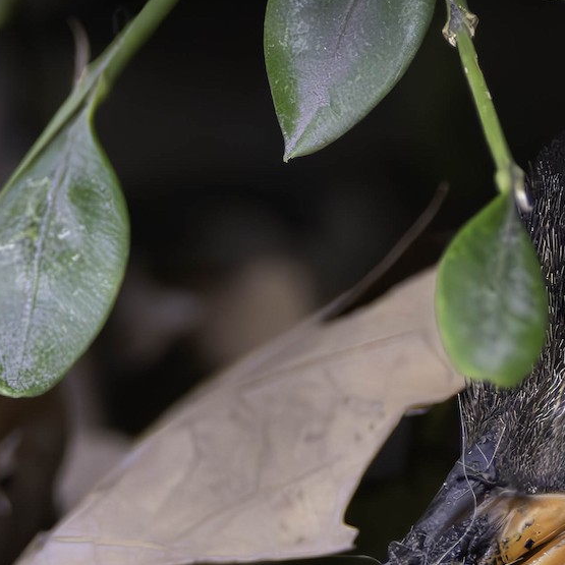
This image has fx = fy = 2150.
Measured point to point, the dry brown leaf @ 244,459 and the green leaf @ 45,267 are 1 inch apart.
